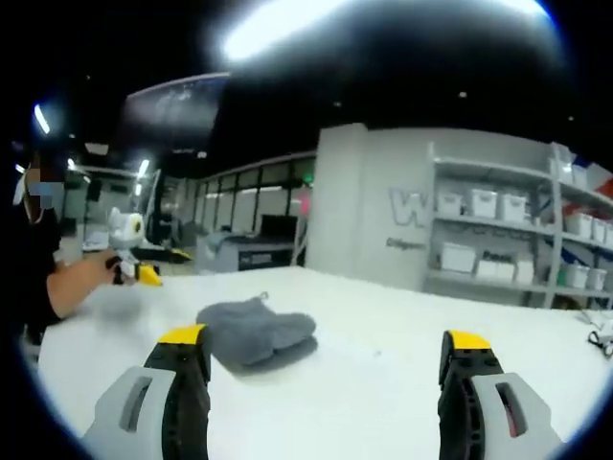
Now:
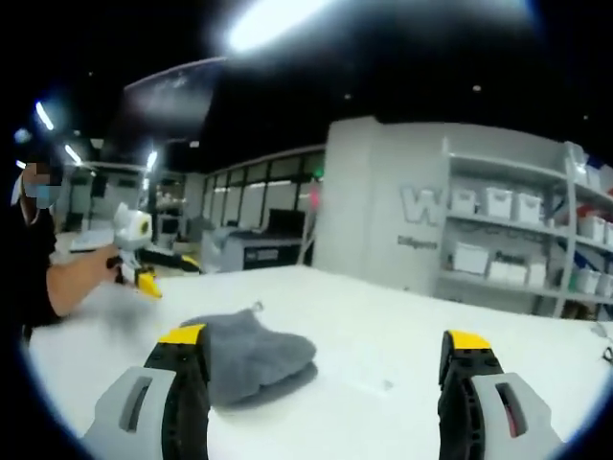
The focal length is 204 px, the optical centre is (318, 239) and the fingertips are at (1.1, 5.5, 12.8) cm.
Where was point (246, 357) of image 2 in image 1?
[262, 328]
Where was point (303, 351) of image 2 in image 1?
[307, 323]
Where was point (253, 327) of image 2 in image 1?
[261, 310]
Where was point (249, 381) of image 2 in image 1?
[265, 345]
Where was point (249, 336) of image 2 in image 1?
[260, 316]
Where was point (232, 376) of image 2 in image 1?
[251, 342]
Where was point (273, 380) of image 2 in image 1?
[285, 346]
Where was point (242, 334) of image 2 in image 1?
[254, 315]
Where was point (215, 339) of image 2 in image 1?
[229, 318]
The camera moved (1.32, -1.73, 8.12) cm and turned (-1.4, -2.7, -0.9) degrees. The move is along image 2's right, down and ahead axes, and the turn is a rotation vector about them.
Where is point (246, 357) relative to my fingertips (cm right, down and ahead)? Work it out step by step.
Match in image 1: (262, 328)
Lens distortion: too large to triangulate
Depth ≈ 20.6 cm
Right of the camera ≈ -8.8 cm
Down from the camera ≈ 14.4 cm
Offset = (right, down, depth) - fingertips = (-8.8, 14.4, 20.6) - (1.1, 5.5, 12.8) = (-9.9, 8.9, 7.8) cm
Between the fingers? no
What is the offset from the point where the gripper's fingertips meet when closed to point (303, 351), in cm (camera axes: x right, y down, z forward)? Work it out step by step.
Match in image 1: (307, 323)
Lens distortion: too large to triangulate
Depth ≈ 25.5 cm
Right of the camera ≈ -2.2 cm
Down from the camera ≈ 15.7 cm
Offset = (right, down, depth) - fingertips = (-2.2, 15.7, 25.5) - (1.1, 5.5, 12.8) = (-3.3, 10.2, 12.7) cm
Between the fingers? no
